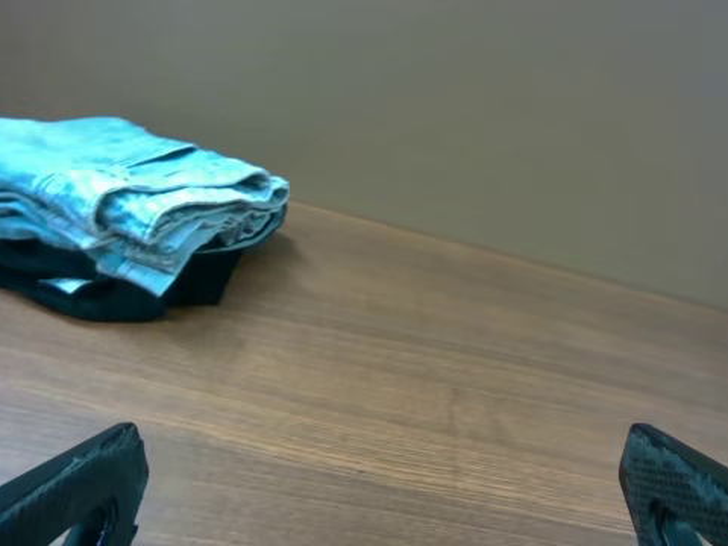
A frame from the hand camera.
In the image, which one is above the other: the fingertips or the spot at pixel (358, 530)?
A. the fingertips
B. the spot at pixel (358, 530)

A

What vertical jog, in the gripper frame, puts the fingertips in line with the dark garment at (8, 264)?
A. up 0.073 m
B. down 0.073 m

B

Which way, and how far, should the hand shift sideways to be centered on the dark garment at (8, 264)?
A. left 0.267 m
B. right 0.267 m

A

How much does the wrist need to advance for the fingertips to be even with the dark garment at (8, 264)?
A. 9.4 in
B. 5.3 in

A

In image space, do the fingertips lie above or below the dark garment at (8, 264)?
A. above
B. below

B

